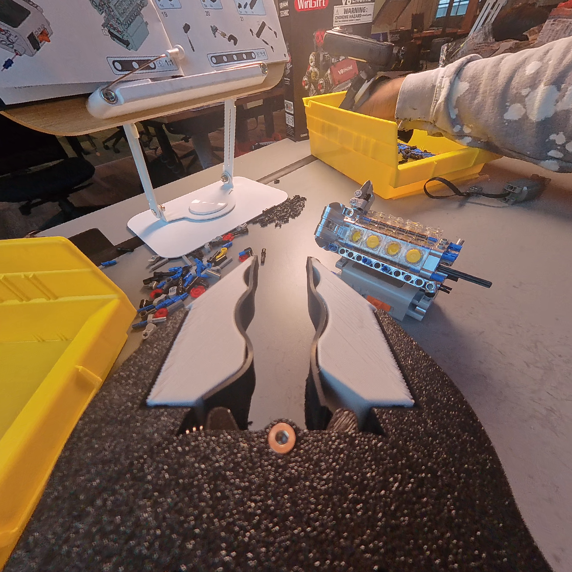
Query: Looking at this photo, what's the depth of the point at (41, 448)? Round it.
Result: The camera sees the point at (41, 448) at a depth of 13 centimeters.
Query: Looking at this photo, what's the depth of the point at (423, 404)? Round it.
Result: The camera sees the point at (423, 404) at a depth of 6 centimeters.
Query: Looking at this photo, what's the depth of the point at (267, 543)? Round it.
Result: The camera sees the point at (267, 543) at a depth of 4 centimeters.
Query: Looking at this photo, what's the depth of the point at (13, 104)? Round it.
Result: The camera sees the point at (13, 104) at a depth of 18 centimeters.
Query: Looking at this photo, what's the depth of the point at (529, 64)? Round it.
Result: The camera sees the point at (529, 64) at a depth of 27 centimeters.
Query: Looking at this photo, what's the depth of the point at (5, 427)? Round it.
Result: The camera sees the point at (5, 427) at a depth of 17 centimeters.
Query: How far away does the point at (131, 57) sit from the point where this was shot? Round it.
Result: Seen from the camera, the point at (131, 57) lies at a depth of 21 centimeters.
